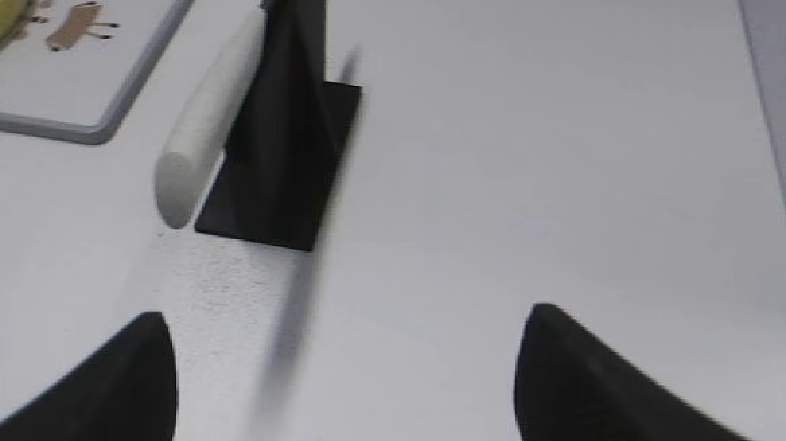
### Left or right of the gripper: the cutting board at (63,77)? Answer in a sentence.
To grasp the cutting board at (63,77), the jaws have to slide left.

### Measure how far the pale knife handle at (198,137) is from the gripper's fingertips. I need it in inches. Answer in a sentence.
Distance from the claw tips to the pale knife handle at (198,137) is estimated at 6.8 inches.

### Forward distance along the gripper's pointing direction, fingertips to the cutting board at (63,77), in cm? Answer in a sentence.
Along the gripper's pointing direction, the cutting board at (63,77) lies ahead of the fingertips by 39.9 centimeters.

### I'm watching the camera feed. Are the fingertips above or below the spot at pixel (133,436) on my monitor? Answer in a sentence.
The fingertips appear above the spot at pixel (133,436) in the frame.

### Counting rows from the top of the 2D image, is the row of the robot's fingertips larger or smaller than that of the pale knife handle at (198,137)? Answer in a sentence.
The row number is larger for the robot's fingertips.

